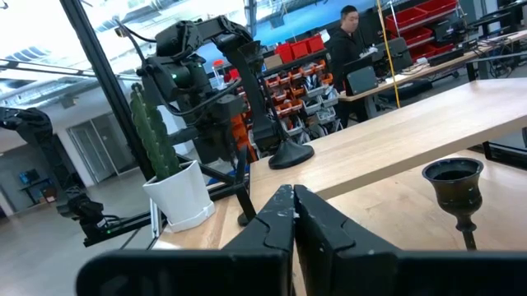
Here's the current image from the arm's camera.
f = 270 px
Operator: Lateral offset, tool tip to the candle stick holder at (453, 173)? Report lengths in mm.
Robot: 113 mm right, roughly.
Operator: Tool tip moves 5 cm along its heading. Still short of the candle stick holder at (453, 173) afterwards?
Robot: yep
